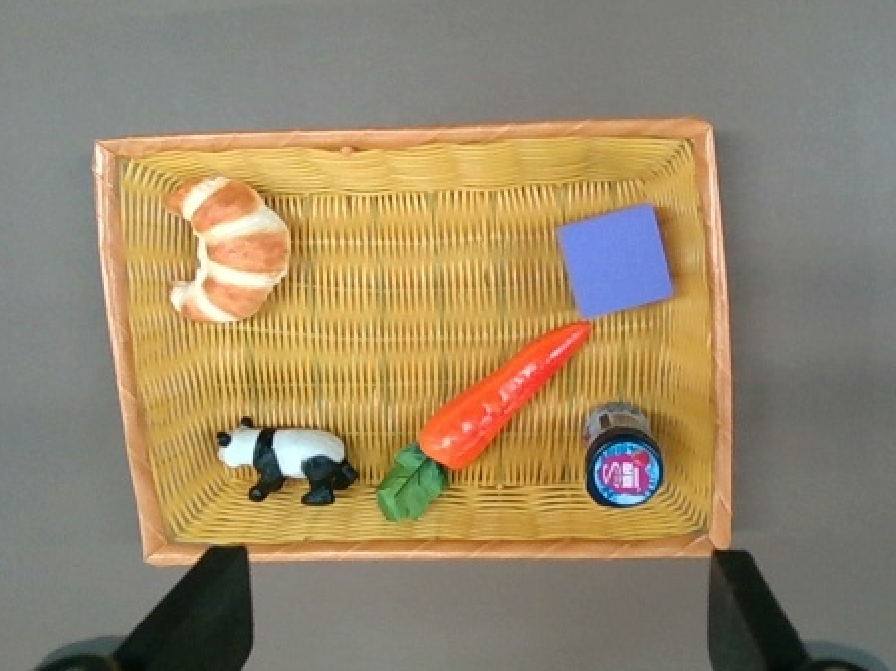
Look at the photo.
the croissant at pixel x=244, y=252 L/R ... left
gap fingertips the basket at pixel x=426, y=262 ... 0.405 metres
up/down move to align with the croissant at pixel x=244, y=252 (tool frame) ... up by 0.064 metres
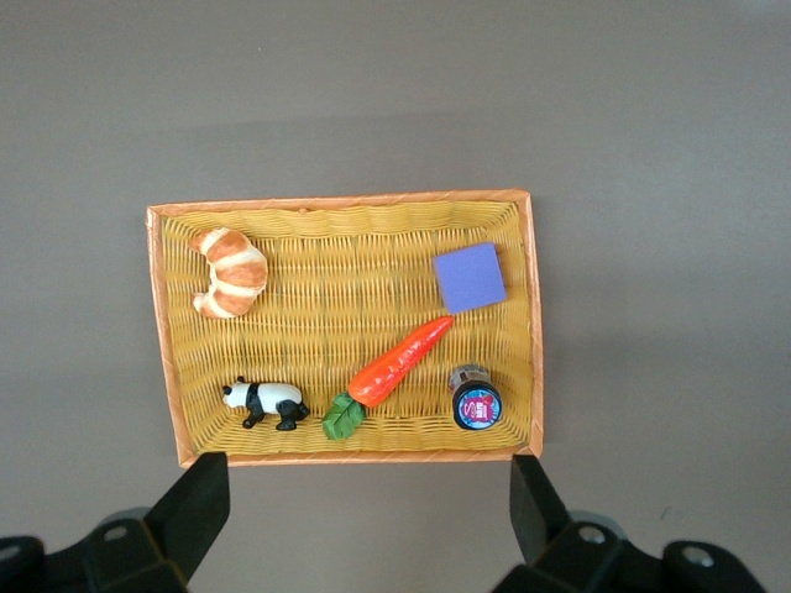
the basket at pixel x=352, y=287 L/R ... left
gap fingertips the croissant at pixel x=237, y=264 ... 0.389 metres
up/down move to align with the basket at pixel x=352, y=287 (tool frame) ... up by 0.045 metres
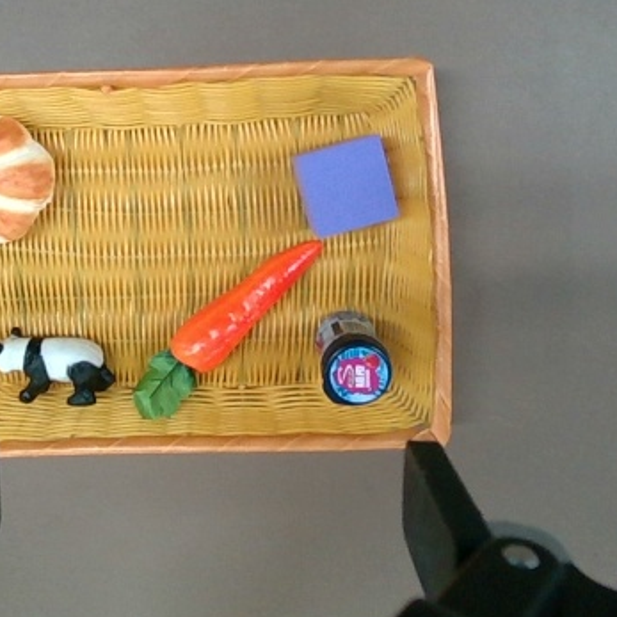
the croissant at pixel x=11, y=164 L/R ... left
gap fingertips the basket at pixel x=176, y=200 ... 0.399 metres
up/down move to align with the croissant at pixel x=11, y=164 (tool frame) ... up by 0.074 metres
